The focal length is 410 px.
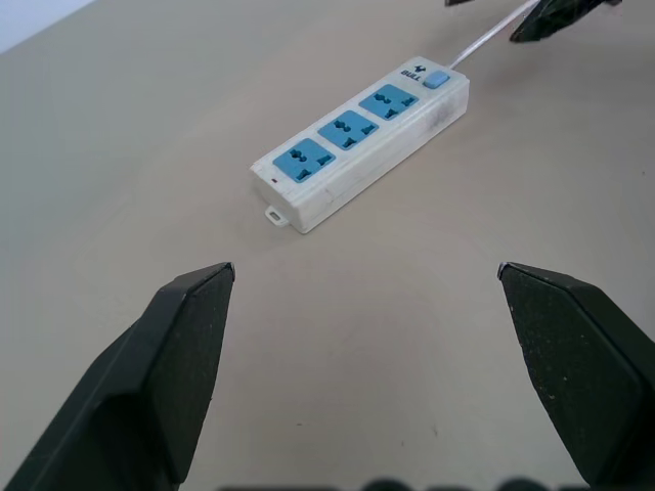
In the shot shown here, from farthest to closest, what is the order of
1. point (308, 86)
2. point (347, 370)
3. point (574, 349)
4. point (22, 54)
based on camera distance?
1. point (22, 54)
2. point (308, 86)
3. point (347, 370)
4. point (574, 349)

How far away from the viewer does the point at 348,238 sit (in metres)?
0.27

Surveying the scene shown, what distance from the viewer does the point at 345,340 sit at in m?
0.23

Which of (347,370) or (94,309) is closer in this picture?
(347,370)

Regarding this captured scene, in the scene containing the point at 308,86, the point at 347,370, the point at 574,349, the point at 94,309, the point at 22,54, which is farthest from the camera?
the point at 22,54

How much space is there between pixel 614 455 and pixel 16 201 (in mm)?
429

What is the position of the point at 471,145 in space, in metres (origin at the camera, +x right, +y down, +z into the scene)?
(0.106, -0.075, 0.297)

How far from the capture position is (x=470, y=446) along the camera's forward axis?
0.18 m

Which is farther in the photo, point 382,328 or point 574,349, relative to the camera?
point 382,328

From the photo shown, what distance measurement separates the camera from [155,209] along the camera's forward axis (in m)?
0.31

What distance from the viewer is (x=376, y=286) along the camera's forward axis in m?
0.24

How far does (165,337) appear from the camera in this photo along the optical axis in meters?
0.07

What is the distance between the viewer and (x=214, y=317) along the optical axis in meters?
0.09

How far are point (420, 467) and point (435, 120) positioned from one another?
23.1cm

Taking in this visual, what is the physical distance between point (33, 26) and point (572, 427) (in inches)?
28.94

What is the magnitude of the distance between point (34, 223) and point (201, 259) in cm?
16.3

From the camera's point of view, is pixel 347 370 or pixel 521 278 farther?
pixel 347 370

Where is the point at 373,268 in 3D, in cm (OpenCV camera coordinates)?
(2.8, 1.3, 25.1)

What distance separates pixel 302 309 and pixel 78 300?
0.16 meters

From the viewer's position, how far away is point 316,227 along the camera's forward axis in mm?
276

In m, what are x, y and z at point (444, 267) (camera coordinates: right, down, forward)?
(0.070, 0.012, 0.243)

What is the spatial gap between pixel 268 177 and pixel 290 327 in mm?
100

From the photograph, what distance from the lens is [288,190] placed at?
257 millimetres
